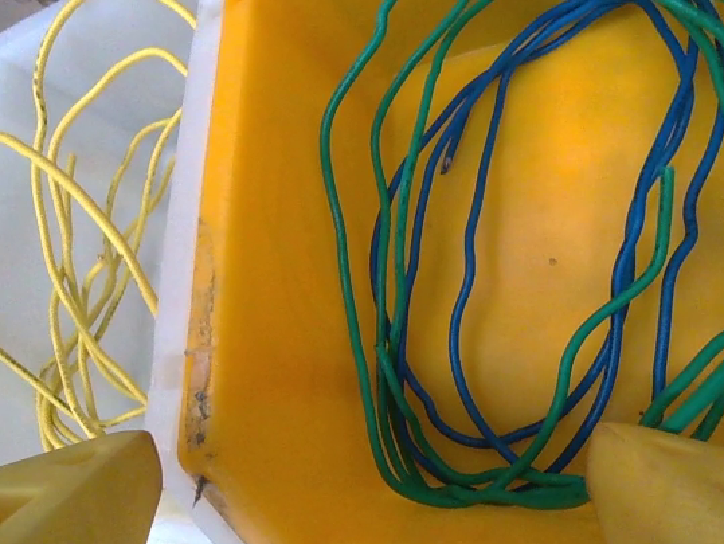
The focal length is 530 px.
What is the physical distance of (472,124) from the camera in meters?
0.17

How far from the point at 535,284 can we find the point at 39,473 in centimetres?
12.8

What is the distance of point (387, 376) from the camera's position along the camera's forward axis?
15.1 centimetres

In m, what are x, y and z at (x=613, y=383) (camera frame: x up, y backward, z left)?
(-0.028, -0.133, -0.064)

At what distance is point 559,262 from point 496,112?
51mm

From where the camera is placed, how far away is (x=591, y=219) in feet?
0.49

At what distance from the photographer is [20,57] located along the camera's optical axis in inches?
7.74

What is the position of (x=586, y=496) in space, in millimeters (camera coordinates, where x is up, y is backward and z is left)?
(-49, -114, -49)

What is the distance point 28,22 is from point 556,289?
8.01 inches

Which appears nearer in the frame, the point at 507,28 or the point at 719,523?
the point at 719,523

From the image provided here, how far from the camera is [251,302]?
0.11m

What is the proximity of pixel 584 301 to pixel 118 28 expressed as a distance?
182 mm

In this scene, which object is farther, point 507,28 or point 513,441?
point 507,28

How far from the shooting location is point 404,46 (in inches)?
7.08

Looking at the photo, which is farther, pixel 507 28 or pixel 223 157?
pixel 507 28

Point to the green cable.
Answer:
(466, 486)

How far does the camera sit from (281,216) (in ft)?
0.41

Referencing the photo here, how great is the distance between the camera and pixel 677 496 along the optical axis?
70 millimetres
